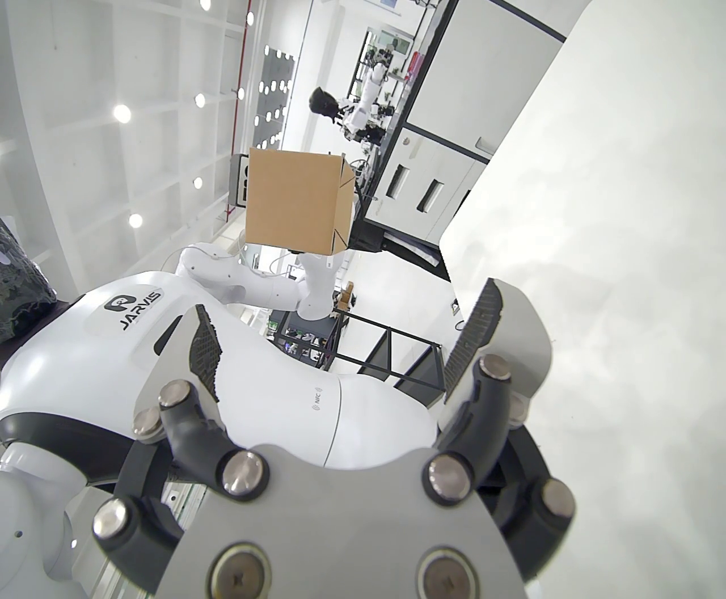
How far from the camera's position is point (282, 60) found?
18.503 feet

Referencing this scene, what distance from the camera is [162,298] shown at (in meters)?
0.373

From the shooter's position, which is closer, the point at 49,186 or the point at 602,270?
the point at 602,270

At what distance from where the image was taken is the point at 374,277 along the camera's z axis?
494.1 centimetres

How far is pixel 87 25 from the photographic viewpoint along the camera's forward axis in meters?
2.832

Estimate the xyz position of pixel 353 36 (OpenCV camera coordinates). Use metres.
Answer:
(0.082, -5.125, 5.334)

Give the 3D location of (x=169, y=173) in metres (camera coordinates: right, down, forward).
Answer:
(-3.304, -2.056, 4.899)

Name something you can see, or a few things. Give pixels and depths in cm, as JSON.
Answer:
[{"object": "table", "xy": [595, 227], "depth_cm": 32.1}]

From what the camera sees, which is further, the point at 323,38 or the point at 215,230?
the point at 215,230

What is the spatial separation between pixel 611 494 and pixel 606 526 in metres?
0.027

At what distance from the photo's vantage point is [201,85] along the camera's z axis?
191.92 inches

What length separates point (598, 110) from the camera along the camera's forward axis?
14.33 inches

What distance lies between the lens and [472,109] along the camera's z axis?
0.769 meters

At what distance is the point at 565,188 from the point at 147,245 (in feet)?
20.331

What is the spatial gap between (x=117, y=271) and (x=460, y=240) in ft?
18.960

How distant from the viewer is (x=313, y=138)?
6.241 metres

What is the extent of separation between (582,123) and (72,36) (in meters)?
5.025

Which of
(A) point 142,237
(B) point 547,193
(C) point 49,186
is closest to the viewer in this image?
(B) point 547,193
